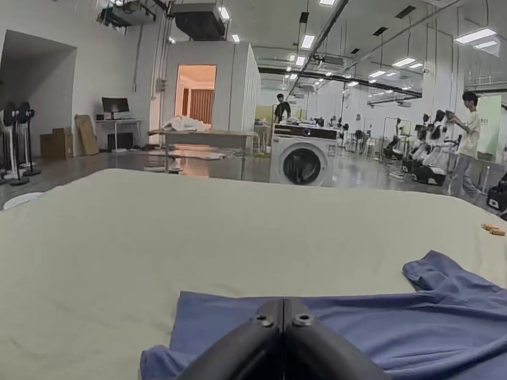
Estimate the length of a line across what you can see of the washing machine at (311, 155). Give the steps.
Real size ≈ 60.0 cm
Endpoints: (271, 153), (335, 157)
Size in the image = √((335 - 271)² + (157 - 153)²) = 64 px
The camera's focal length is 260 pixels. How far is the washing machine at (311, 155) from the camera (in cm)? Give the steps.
Distance from the camera = focal length · real size / size in the image = 260 · 60.0 / 64 = 243.8 cm
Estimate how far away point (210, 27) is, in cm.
551.2
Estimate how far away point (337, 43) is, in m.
8.797
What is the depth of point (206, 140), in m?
2.220
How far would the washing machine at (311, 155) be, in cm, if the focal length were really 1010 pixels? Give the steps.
Distance from the camera = focal length · real size / size in the image = 1010 · 60.0 / 64 = 946.9 cm
